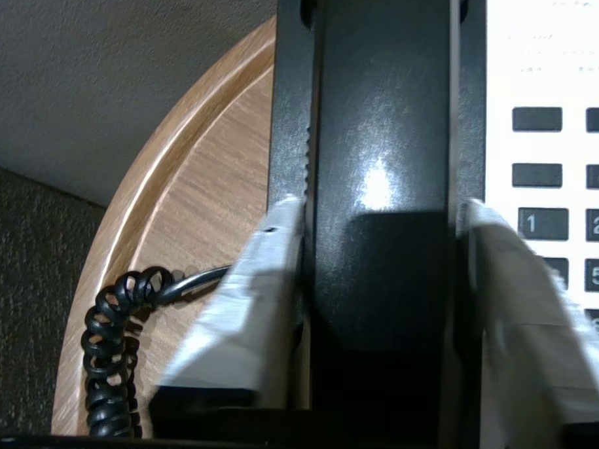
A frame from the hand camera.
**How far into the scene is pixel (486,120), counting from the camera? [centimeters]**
Roughly 13.1cm from the viewpoint.

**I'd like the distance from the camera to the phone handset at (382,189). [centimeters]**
About 9.3cm from the camera.

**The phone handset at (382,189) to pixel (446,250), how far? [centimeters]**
Somewhere around 1.9cm.

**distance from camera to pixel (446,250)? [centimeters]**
I'd estimate 8.7cm.

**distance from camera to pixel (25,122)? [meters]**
About 0.368m.

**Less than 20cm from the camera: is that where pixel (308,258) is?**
yes

